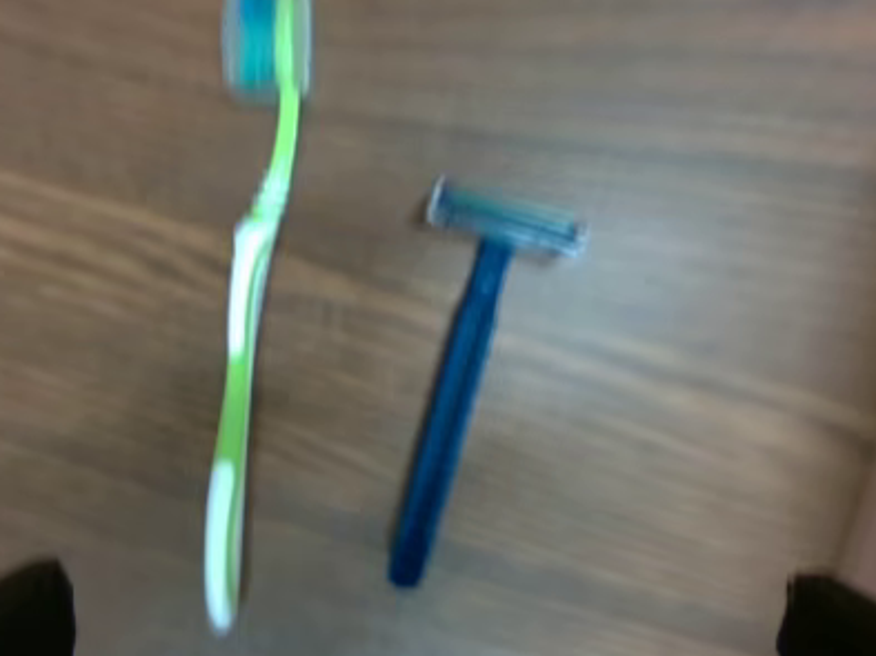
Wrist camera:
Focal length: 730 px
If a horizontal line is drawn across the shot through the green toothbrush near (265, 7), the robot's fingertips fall below it.
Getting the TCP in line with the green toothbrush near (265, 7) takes 4.7 cm left and 6.8 cm up.
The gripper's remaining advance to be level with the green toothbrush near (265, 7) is 15.1 cm.
